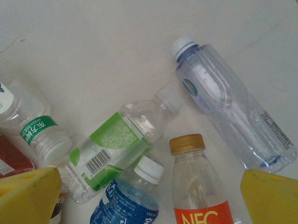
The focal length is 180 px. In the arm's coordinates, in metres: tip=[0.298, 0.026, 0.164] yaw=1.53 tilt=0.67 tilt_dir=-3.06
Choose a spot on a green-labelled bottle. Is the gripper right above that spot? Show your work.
Green-labelled bottle: pixel (116, 145)
Going straight down, the gripper lands at: (158, 163)
Offset right in the picture ≈ -0.044 m
Offset up in the picture ≈ 0.019 m
Picture right, in the arm's axes = (cos(yaw), sin(yaw)) = (cos(1.53), sin(1.53)) = (0.041, 0.999)
Picture up, in the arm's axes = (-sin(yaw), cos(yaw)) = (-0.999, 0.041)
Move = offset right × picture right + offset up × picture up = -0.044 × (0.041, 0.999) + 0.019 × (-0.999, 0.041) = (-0.021, -0.043) m
Target = tip + move = (0.298, 0.026) + (-0.021, -0.043) = (0.277, -0.017) m
Distance to move = √((-0.021)² + (-0.043)²) = 0.048 m
Lined up (within 0.02 m)? 0.048 ≥ 0.02, so no
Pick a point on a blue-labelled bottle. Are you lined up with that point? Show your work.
Blue-labelled bottle: pixel (128, 201)
Going straight down, the gripper lands at: (158, 163)
Offset right in the picture ≈ -0.029 m
Offset up in the picture ≈ -0.034 m
Picture right, in the arm's axes = (cos(yaw), sin(yaw)) = (cos(1.53), sin(1.53)) = (0.041, 0.999)
Picture up, in the arm's axes = (-sin(yaw), cos(yaw)) = (-0.999, 0.041)
Move = offset right × picture right + offset up × picture up = -0.029 × (0.041, 0.999) + (-0.034) × (-0.999, 0.041) = (0.033, -0.030) m
Target = tip + move = (0.298, 0.026) + (0.033, -0.030) = (0.331, -0.004) m
Distance to move = √(0.033² + (-0.030)²) = 0.045 m
Lined up (within 0.02 m)? 0.045 ≥ 0.02, so no
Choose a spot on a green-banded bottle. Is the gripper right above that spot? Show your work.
Green-banded bottle: pixel (39, 130)
Going straight down, the gripper lands at: (158, 163)
Offset right in the picture ≈ -0.142 m
Offset up in the picture ≈ 0.034 m
Picture right, in the arm's axes = (cos(yaw), sin(yaw)) = (cos(1.53), sin(1.53)) = (0.041, 0.999)
Picture up, in the arm's axes = (-sin(yaw), cos(yaw)) = (-0.999, 0.041)
Move = offset right × picture right + offset up × picture up = -0.142 × (0.041, 0.999) + 0.034 × (-0.999, 0.041) = (-0.040, -0.140) m
Target = tip + move = (0.298, 0.026) + (-0.040, -0.140) = (0.258, -0.114) m
Distance to move = √((-0.040)² + (-0.140)²) = 0.146 m
Lined up (within 0.02 m)? 0.146 ≥ 0.02, so no
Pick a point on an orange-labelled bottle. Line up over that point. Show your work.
Orange-labelled bottle: pixel (191, 187)
Going straight down, the gripper lands at: (158, 163)
Offset right in the picture ≈ 0.033 m
Offset up in the picture ≈ -0.023 m
Picture right, in the arm's axes = (cos(yaw), sin(yaw)) = (cos(1.53), sin(1.53)) = (0.041, 0.999)
Picture up, in the arm's axes = (-sin(yaw), cos(yaw)) = (-0.999, 0.041)
Move = offset right × picture right + offset up × picture up = 0.033 × (0.041, 0.999) + (-0.023) × (-0.999, 0.041) = (0.024, 0.032) m
Target = tip + move = (0.298, 0.026) + (0.024, 0.032) = (0.322, 0.058) m
Distance to move = √(0.024² + 0.032²) = 0.040 m
Lined up before the move (within 0.02 m)? 0.040 ≥ 0.02, so no
